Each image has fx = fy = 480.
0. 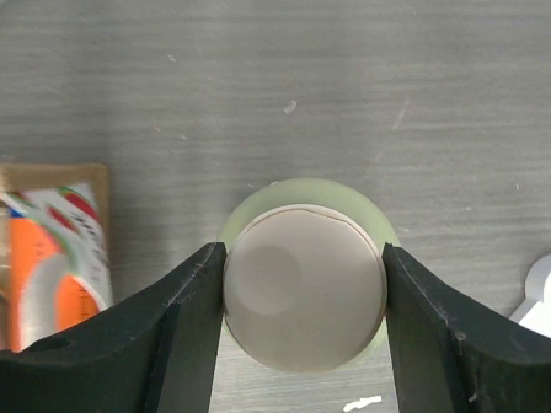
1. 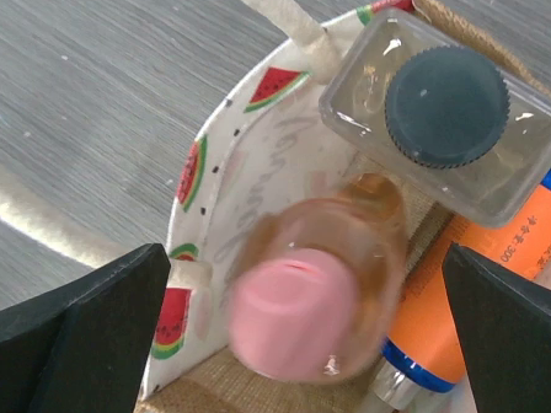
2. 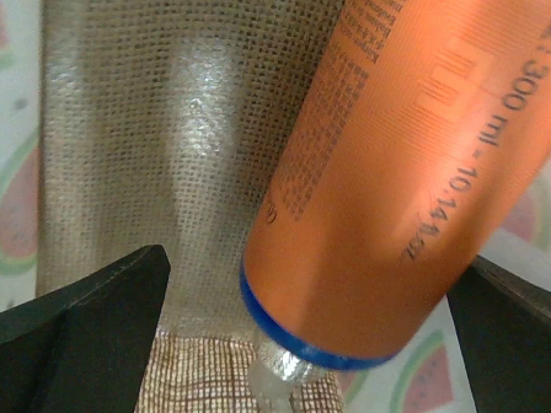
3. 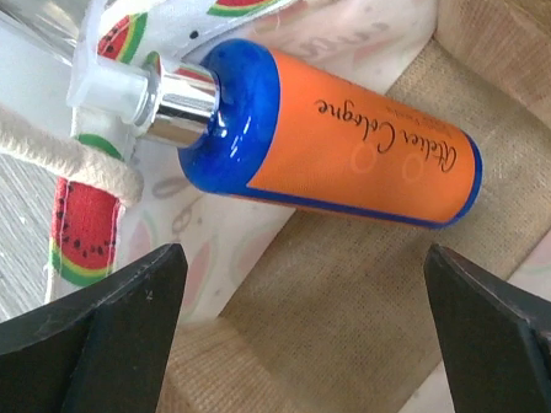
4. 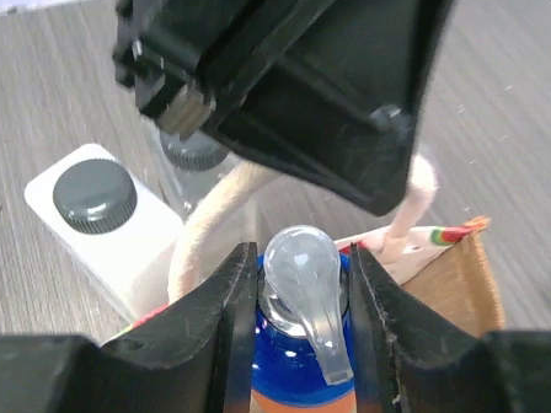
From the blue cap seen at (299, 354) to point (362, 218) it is 28.6 centimeters.
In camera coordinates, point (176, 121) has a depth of 8.6 centimeters.
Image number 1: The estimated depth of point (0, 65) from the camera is 38.5 centimeters.
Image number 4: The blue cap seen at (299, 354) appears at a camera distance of 15.3 centimeters.
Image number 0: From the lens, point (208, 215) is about 38.6 centimeters away.
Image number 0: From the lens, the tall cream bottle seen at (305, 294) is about 12.8 centimeters away.
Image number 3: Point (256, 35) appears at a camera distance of 17.3 centimeters.
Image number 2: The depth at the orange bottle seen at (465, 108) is 8.5 centimeters.
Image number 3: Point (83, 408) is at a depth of 9.0 centimeters.
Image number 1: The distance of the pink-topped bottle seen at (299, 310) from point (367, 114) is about 6.8 centimeters.
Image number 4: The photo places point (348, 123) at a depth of 12.5 centimeters.
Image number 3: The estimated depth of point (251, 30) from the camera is 16.9 centimeters.
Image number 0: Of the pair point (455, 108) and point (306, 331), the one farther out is point (455, 108).
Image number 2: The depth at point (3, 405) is 7.7 centimeters.
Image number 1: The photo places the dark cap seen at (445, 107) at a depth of 13.1 centimeters.
